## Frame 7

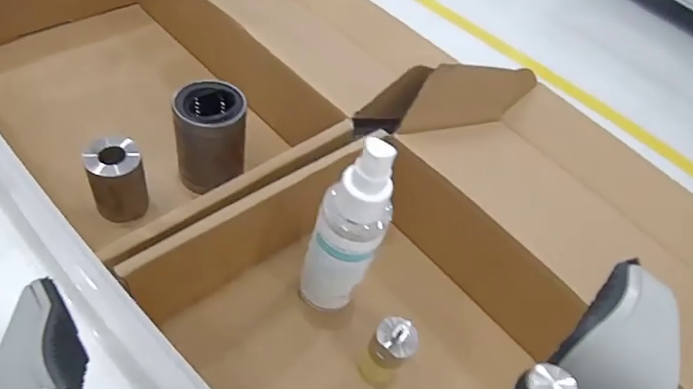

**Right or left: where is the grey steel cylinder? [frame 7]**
Left.

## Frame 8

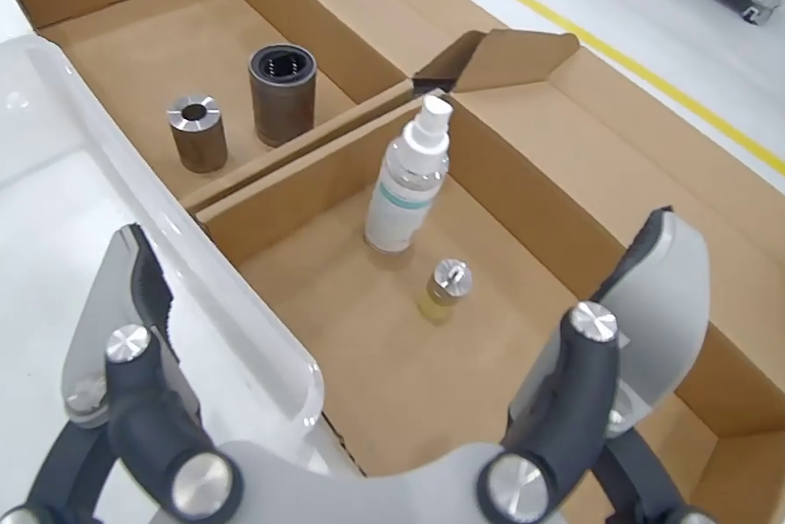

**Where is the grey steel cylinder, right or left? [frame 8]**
Left.

